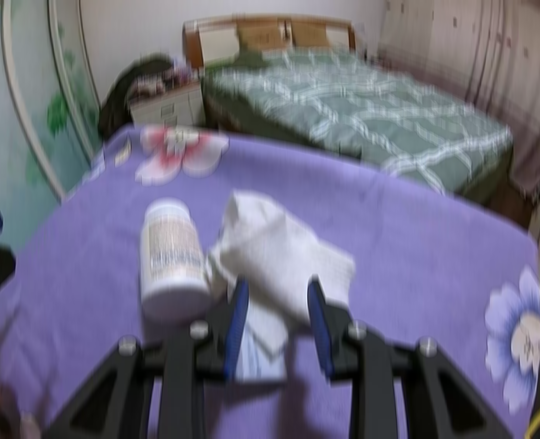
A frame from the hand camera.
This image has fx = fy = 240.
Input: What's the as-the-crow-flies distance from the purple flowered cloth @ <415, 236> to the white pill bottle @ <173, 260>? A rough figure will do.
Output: 7 inches.
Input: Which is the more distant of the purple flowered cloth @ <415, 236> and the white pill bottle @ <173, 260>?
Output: The purple flowered cloth.
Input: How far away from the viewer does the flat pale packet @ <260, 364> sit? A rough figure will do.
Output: 4 inches.
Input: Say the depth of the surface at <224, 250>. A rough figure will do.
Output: 5 inches.
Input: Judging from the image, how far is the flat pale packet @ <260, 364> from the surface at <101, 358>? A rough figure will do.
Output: 5 inches.
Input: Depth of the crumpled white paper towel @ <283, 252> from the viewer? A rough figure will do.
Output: 6 inches.
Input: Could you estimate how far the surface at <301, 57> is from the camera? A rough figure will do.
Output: 67 inches.
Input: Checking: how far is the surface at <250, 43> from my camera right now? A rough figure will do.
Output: 66 inches.
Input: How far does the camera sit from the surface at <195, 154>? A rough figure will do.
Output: 11 inches.
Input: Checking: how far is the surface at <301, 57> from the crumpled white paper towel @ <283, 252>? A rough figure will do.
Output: 84 inches.
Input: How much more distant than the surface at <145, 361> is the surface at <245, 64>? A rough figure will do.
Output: 57 inches.
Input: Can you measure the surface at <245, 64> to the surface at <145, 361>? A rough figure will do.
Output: 74 inches.
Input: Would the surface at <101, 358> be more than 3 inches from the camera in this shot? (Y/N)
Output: Y.
